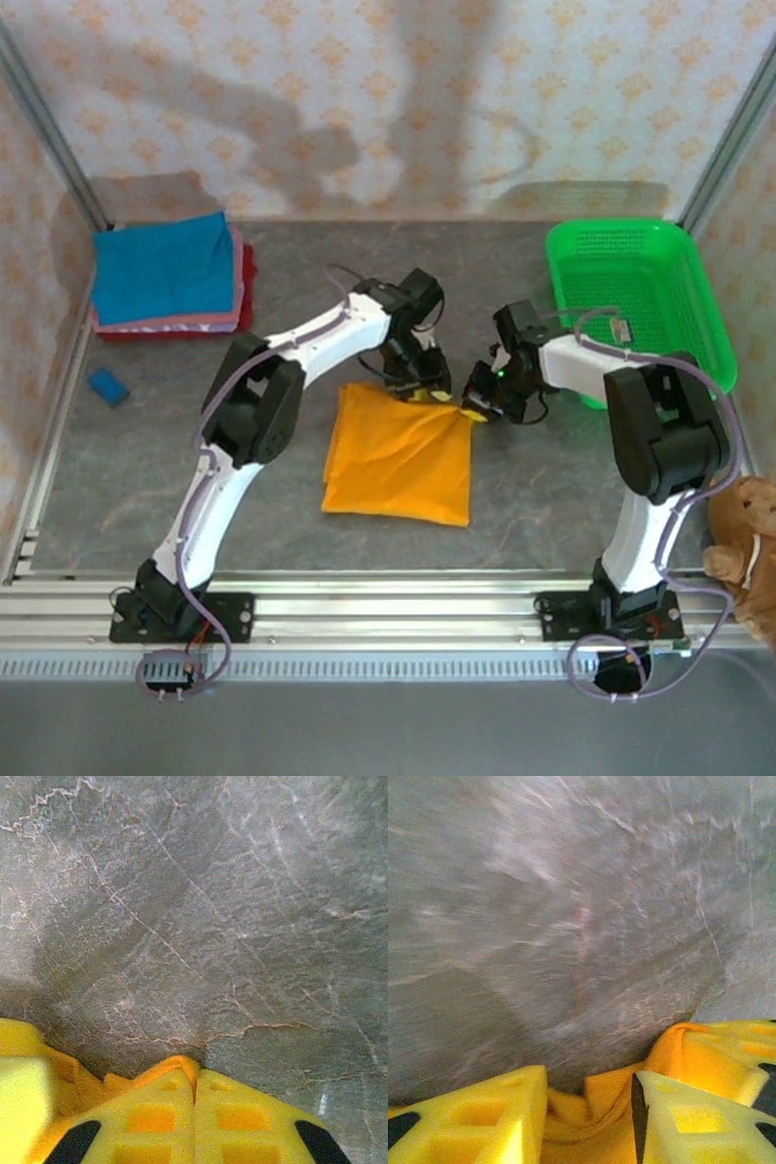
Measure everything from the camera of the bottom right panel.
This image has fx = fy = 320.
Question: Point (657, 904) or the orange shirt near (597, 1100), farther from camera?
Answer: The more distant is the orange shirt near (597, 1100).

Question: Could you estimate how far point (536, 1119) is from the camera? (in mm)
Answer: Roughly 82 mm.

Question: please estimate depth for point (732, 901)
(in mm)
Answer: About 101 mm from the camera.

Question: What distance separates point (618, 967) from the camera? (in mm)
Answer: Point (618, 967) sits about 96 mm away.

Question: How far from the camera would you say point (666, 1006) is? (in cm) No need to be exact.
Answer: The depth is 12 cm.

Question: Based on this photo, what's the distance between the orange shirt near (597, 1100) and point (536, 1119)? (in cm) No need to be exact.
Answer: My estimate is 4 cm.

